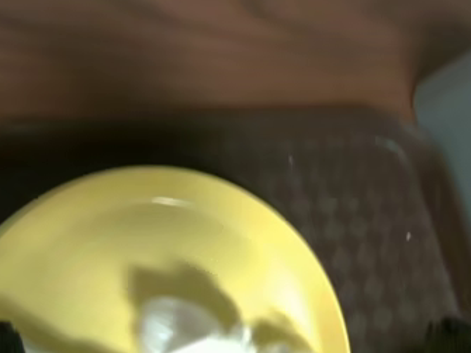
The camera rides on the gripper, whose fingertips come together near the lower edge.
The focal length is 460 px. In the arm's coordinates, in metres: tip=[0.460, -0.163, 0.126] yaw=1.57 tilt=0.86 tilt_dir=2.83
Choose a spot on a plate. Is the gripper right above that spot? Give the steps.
Plate: at (141, 232)
Spot straight below the gripper: (125, 347)
Offset right in the image ~ 0.003 m
Offset up in the image ~ 0.053 m
Image right, in the arm's axes = (cos(yaw), sin(yaw)) = (cos(1.57), sin(1.57)) = (0.001, 1.000)
Image up, in the arm's axes = (-sin(yaw), cos(yaw)) = (-1.000, 0.001)
Move = offset right * image right + offset up * image up = 0.003 * (0.001, 1.000) + 0.053 * (-1.000, 0.001) = (-0.053, 0.003) m
Target = tip + move = (0.460, -0.163) + (-0.053, 0.003) = (0.407, -0.160) m
Length of the move = sqrt((-0.053)**2 + 0.003**2) = 0.053 m
Lined up (within 0.02 m)? 0.053 >= 0.02, so no
